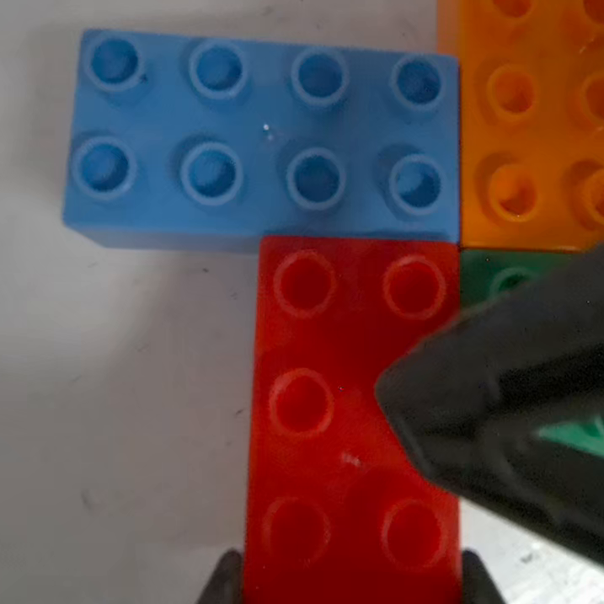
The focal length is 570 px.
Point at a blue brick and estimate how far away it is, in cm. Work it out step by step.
Pixel: (235, 142)
Opposite edges: (71, 134), (457, 162)
Size in pixels = √((457 - 71)² + (162 - 134)²) = 387 px
Physical size ≈ 6.0 cm
Distance from the camera = focal length · physical size / size in pixels = 570 · 6.0 / 387 = 8.8 cm
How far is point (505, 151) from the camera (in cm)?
9.4
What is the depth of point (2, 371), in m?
0.120
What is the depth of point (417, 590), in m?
0.079
